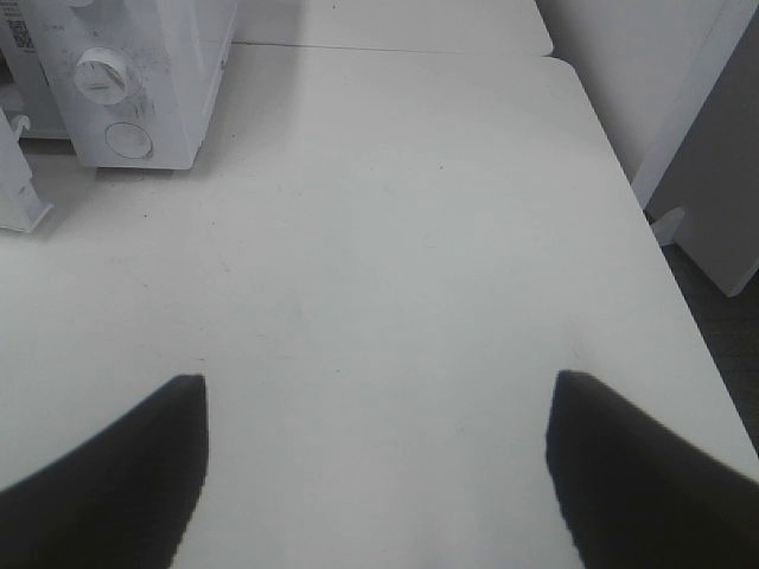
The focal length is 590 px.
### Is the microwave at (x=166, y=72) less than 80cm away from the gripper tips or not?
yes

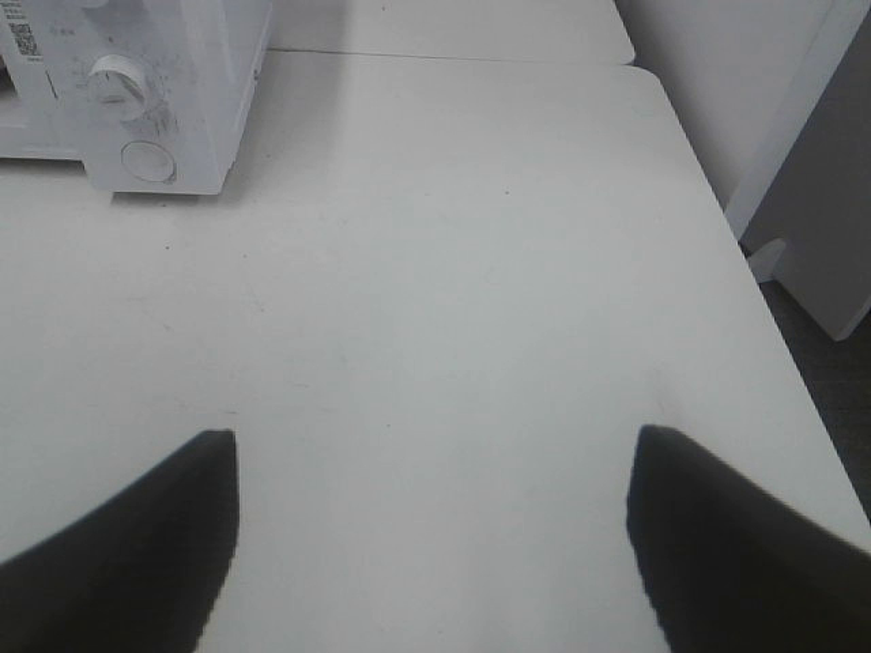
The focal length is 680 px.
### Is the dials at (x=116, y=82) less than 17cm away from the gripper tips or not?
no

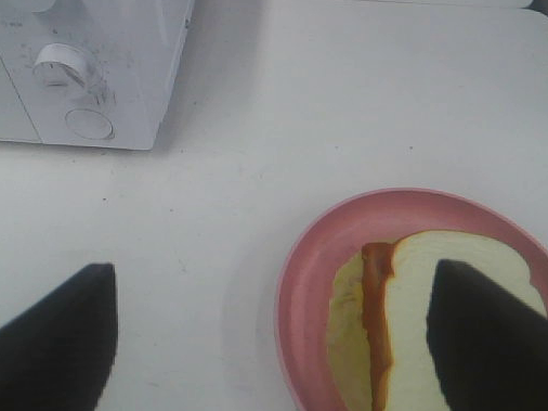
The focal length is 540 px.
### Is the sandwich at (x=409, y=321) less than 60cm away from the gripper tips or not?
yes

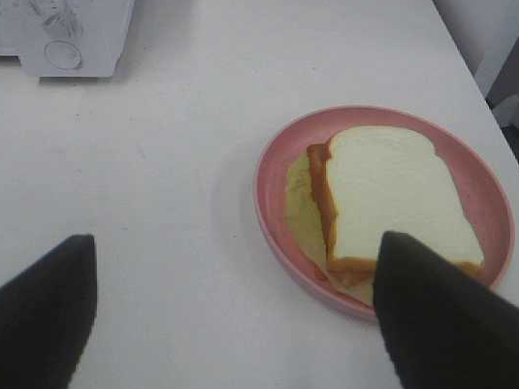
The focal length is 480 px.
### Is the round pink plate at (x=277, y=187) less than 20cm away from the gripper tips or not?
no

